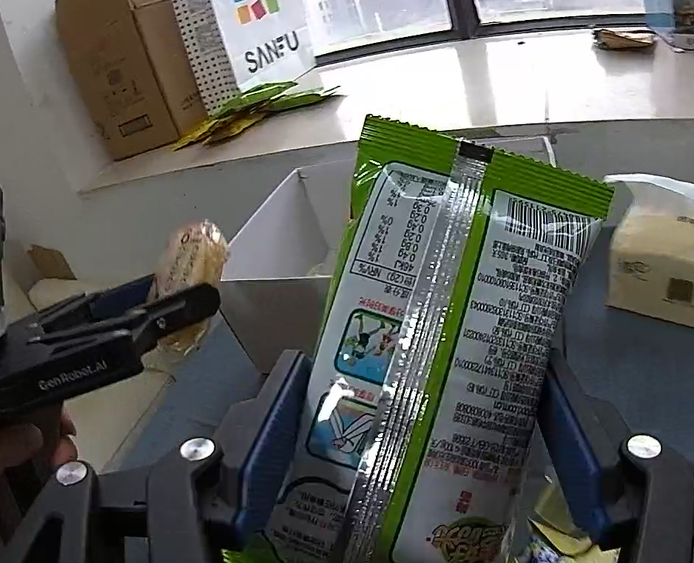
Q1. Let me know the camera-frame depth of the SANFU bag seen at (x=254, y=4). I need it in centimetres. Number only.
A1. 80.8

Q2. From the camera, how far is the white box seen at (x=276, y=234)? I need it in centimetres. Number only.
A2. 48.3

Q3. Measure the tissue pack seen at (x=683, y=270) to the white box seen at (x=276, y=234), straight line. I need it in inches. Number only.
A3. 15.4

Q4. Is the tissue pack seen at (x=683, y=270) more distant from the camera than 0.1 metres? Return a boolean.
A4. true

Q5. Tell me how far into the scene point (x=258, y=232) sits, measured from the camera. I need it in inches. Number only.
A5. 18.0

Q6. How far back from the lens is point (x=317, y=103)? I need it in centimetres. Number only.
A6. 70.7

